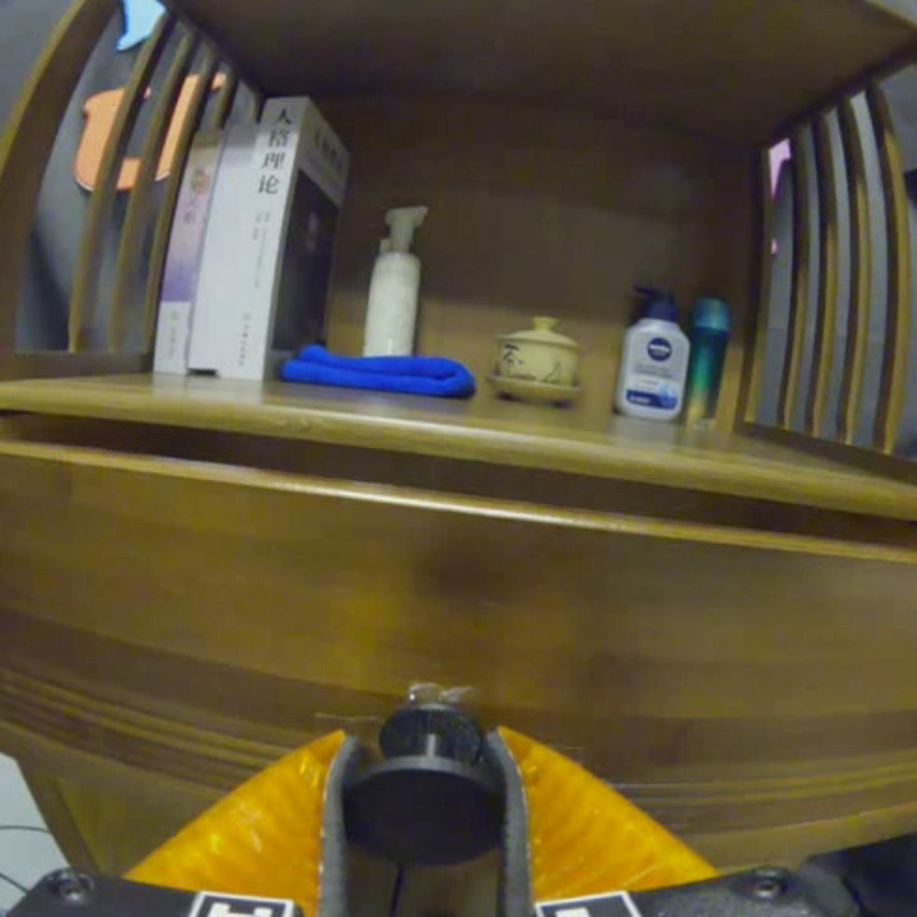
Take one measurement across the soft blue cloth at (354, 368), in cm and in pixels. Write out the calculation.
Actual span ≈ 14.0 cm
Edge pixels: (285, 362), (473, 380)
Span in the image = √((473 − 285)² + (380 − 362)²) = 189 px
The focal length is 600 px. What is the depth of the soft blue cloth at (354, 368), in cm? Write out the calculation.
Distance from the camera = focal length × actual span ÷ span in the image = 600 × 14.0 ÷ 189 = 44.4 cm
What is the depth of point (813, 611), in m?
0.140
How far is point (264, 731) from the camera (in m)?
0.152
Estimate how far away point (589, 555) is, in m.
0.138
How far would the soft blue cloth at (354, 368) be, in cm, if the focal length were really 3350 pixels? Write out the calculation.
Distance from the camera = focal length × actual span ÷ span in the image = 3350 × 14.0 ÷ 189 = 248.1 cm
